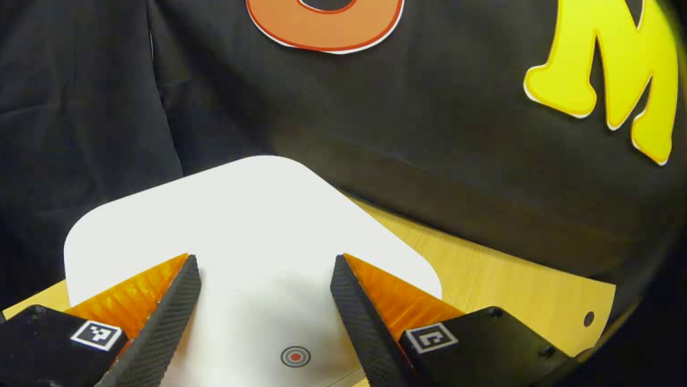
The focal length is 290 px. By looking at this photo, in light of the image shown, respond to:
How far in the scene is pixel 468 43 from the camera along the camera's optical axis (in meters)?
0.279

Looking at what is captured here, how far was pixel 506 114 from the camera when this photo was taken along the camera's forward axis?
31.2 cm

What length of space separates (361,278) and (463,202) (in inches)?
13.76

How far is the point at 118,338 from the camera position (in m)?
0.057

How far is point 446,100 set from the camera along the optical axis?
0.337 meters

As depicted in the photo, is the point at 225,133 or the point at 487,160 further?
the point at 225,133

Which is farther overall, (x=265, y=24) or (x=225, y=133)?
(x=225, y=133)

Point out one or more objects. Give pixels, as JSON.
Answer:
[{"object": "white bin lid", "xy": [243, 217]}]

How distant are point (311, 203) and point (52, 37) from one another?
66.9cm

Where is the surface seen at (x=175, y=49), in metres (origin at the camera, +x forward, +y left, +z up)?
(0.461, 0.346, 0.343)

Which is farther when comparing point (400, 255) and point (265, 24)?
point (265, 24)

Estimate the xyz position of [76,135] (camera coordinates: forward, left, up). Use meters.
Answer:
(0.443, 0.614, 0.131)

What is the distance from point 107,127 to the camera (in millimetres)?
494

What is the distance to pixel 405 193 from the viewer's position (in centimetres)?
48.1

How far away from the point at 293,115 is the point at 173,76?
1.081 feet

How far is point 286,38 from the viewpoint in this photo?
14.28 inches

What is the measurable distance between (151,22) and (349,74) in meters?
0.496

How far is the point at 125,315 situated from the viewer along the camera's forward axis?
7.6cm
